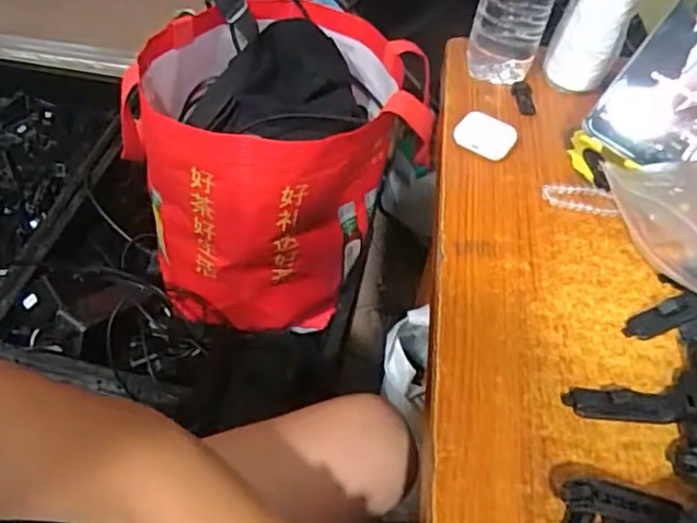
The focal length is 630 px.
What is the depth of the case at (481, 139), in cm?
55.3
